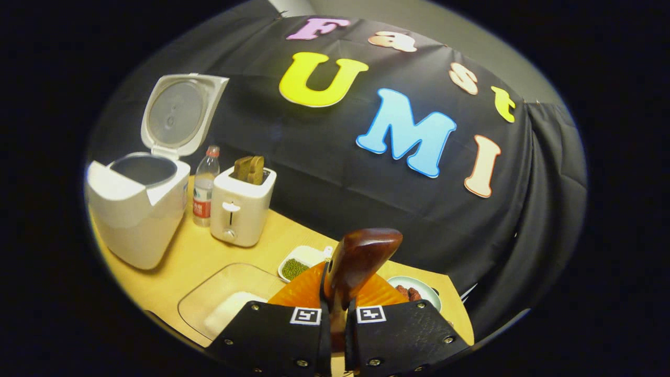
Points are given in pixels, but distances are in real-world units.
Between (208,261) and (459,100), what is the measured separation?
104.1 cm

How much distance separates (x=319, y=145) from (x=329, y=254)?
0.40 meters

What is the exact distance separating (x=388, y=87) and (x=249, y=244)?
0.72 m

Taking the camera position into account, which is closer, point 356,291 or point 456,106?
point 356,291

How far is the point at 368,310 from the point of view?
0.210ft

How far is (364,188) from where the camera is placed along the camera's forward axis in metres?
0.57

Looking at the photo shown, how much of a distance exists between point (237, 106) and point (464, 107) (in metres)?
0.99

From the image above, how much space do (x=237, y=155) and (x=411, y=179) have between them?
0.68m

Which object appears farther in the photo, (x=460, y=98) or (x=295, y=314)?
(x=460, y=98)

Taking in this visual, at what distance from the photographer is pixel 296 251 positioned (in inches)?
15.00

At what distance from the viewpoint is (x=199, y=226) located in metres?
0.31

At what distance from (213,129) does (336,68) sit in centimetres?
61.4

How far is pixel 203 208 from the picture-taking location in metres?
0.29

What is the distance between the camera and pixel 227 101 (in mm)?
537

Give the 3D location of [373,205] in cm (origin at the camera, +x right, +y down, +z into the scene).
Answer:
(13.1, 5.4, 57.5)

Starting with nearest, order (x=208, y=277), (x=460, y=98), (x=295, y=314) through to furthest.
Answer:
(x=295, y=314) → (x=208, y=277) → (x=460, y=98)

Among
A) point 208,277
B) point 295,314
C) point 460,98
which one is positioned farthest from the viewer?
point 460,98

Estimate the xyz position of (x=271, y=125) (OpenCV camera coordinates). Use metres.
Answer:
(-0.240, -0.282, 0.552)

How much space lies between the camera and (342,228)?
597 mm

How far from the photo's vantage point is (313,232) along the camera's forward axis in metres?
0.52

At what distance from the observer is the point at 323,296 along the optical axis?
0.09 metres

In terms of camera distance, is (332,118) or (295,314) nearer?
(295,314)

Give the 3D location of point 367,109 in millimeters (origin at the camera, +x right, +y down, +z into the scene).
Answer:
(113, -333, 523)
